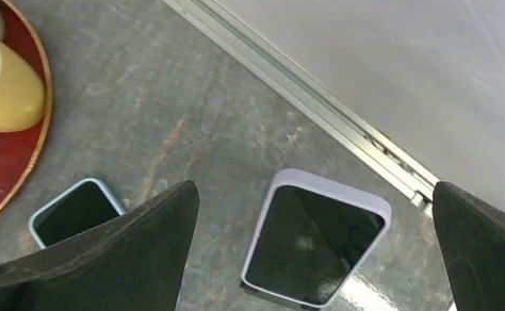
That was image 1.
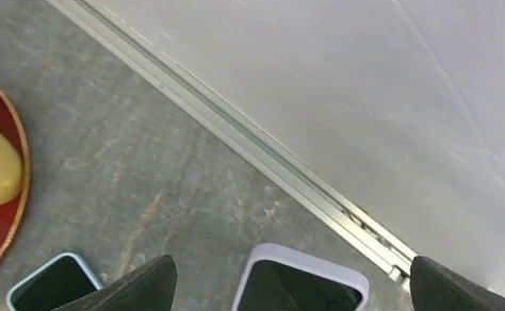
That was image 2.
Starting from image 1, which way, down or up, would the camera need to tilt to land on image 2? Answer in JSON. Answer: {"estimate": "up"}
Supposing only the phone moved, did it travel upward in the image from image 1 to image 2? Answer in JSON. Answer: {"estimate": "no"}
